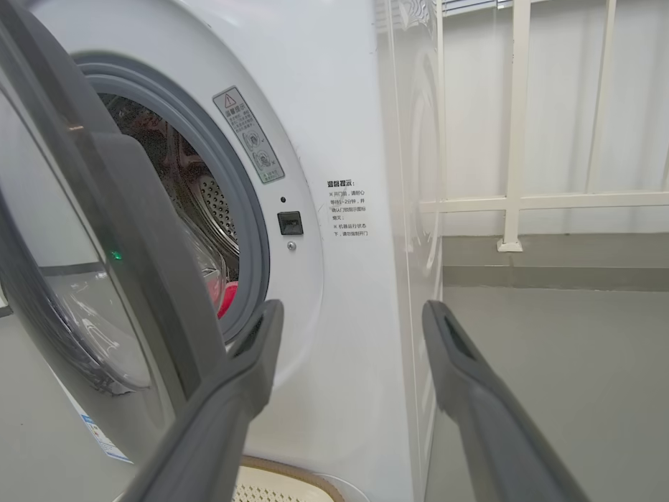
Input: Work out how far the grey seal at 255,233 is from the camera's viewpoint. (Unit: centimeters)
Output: It's roughly 33.8cm from the lens.
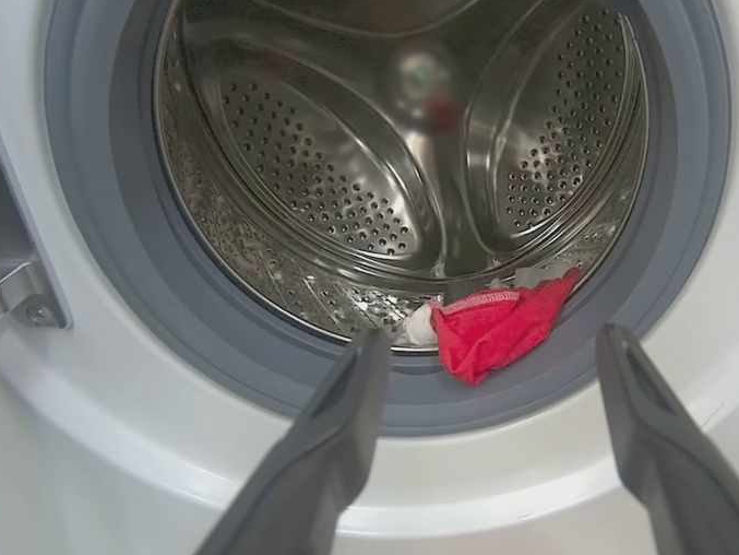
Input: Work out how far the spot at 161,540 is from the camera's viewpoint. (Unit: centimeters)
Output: It's roughly 39.3cm from the lens.
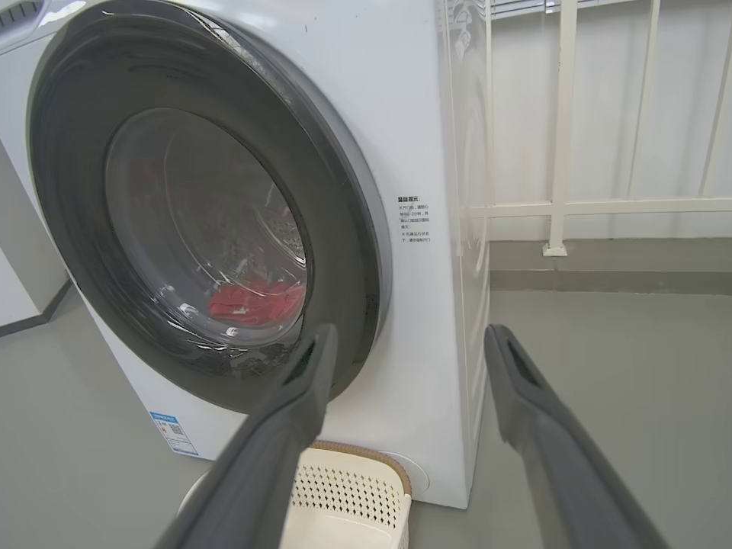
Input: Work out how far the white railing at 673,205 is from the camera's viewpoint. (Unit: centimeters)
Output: It's roughly 94.8cm from the lens.
